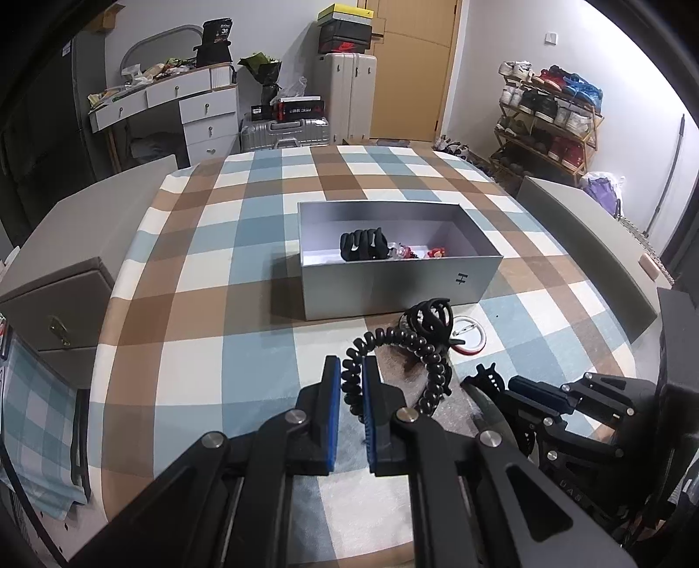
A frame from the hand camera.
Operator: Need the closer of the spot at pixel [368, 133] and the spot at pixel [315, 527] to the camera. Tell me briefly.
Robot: The spot at pixel [315, 527] is in front.
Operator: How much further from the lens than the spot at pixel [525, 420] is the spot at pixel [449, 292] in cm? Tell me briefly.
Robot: 10.1 cm, approximately.
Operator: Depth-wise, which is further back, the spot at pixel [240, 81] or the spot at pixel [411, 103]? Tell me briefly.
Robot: The spot at pixel [411, 103], by depth.
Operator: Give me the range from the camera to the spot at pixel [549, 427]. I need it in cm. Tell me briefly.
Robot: Looks like 12.2 cm.
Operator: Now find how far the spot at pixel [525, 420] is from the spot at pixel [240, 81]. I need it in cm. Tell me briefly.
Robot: Just about 211.8 cm.
